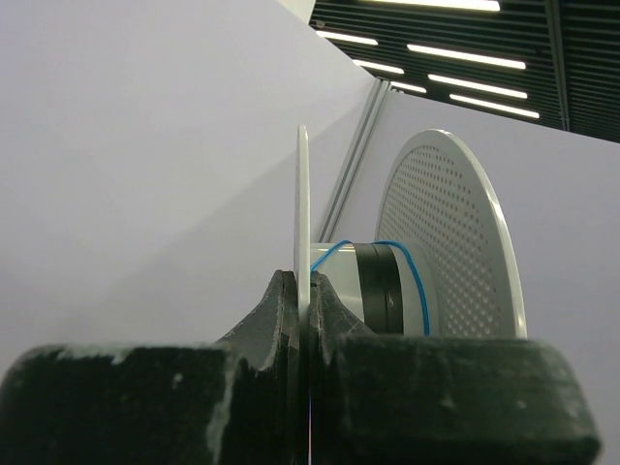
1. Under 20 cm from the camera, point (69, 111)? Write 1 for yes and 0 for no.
0
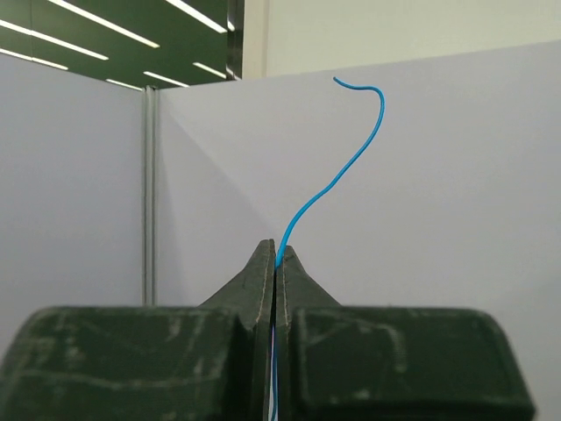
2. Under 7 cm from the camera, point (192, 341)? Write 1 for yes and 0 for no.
1
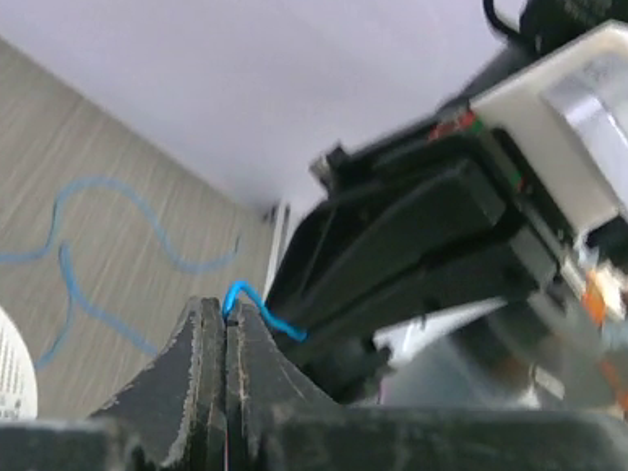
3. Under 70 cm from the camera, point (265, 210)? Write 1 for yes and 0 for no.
0
